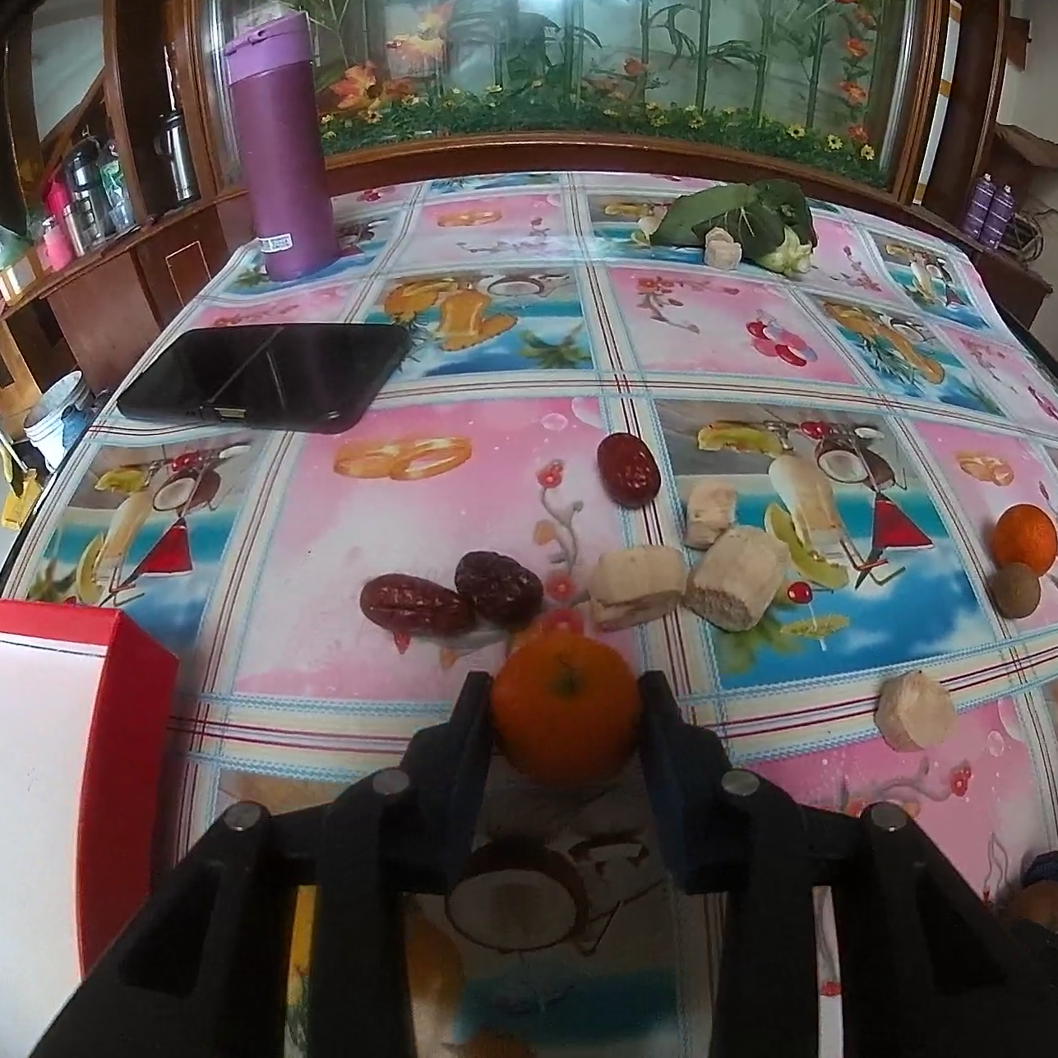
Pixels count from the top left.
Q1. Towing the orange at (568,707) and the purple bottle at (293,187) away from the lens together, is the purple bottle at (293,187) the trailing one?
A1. No.

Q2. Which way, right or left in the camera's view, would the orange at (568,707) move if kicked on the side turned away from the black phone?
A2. Left.

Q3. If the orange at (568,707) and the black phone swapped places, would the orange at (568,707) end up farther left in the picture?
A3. Yes.

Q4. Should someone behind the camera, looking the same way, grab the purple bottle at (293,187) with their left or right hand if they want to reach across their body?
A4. Right.

